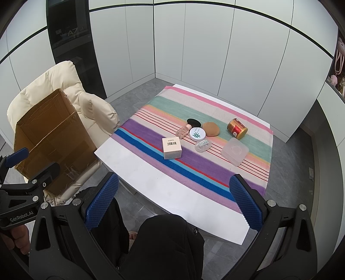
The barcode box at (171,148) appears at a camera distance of 379 mm.
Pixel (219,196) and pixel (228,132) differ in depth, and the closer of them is pixel (219,196).
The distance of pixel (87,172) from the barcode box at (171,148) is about 350 mm.
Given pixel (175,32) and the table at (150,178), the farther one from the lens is pixel (175,32).
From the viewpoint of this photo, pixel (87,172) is 428 mm away.
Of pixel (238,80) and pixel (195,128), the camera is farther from pixel (238,80).
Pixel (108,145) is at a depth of 431 mm.
